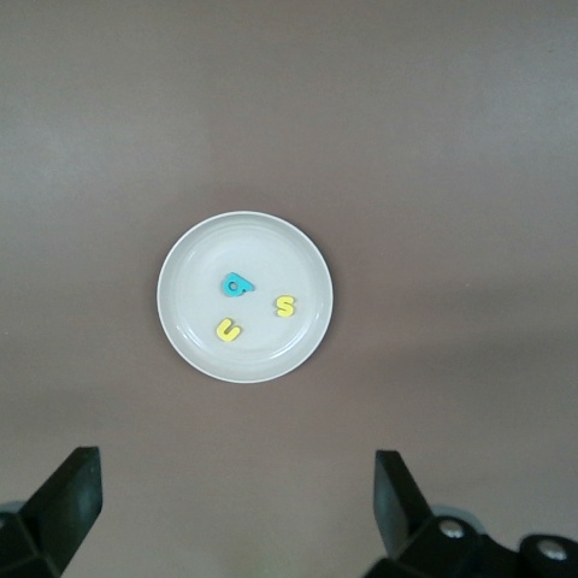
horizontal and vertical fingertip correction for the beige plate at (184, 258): 86 mm to the left, 54 mm up
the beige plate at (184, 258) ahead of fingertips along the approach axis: 377 mm
